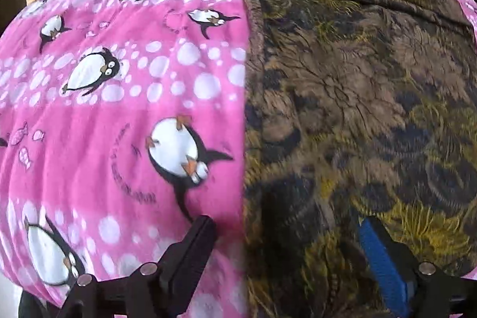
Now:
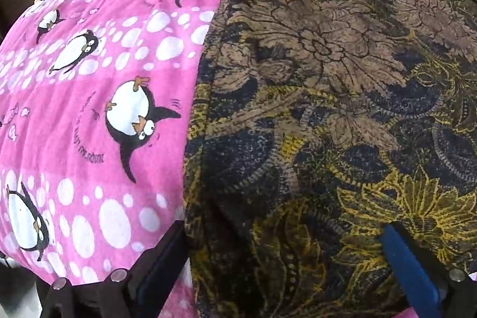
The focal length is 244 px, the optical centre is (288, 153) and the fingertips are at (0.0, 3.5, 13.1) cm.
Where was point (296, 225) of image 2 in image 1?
[333, 250]
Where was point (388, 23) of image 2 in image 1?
[389, 64]
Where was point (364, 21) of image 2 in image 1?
[370, 64]
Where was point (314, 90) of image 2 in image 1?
[339, 136]
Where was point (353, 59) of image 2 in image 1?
[365, 104]
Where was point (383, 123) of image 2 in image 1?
[388, 162]
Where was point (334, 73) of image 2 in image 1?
[352, 119]
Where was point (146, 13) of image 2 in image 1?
[170, 40]
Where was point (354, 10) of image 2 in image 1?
[362, 52]
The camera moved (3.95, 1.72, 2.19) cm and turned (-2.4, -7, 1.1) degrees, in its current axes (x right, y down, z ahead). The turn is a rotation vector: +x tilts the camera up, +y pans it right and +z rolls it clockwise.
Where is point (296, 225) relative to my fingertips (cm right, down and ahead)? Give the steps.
Same point in image 1: (333, 250)
Lens distortion: small
Corrected for the turn = (333, 250) rotated by (2.4, 7, -1.1) degrees = (366, 240)
Shift in x = 366 - 296 = 70 px
Pixels from centre = 366 - 288 = 78 px
Depth = (focal length * move right - pixels from centre * move ahead) / shift = (244 * 3.95 - 78 * 2.19) / 70 = (963.8 - 170.82) / 70 = 792.98 / 70 = 11.3 cm
Right of the camera = (x - centre x) * depth / focal length = (296 - 288) * 11.3 / 244 = 0.4 cm
Down from the camera = (y - centre y) * depth / focal length = (225 - 153) * 11.3 / 244 = 3.3 cm
Offset = (right, down, depth) - fingertips = (0.4, 3.3, 11.3) - (0.0, 3.5, 13.1) = (0.4, -0.2, -1.8) cm
Would the fingertips close on that exact spot? yes
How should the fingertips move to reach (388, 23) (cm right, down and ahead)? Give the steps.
Same point in image 1: (389, 64)
Lens distortion: too large to triangulate
Estimated depth: about 20.1 cm
Right of the camera: about 9.9 cm
Down from the camera: about -12.9 cm
Offset = (right, down, depth) - fingertips = (9.9, -12.9, 20.1) - (0.0, 3.5, 13.1) = (9.9, -16.4, 7.0) cm
Would the fingertips close on that exact spot? no
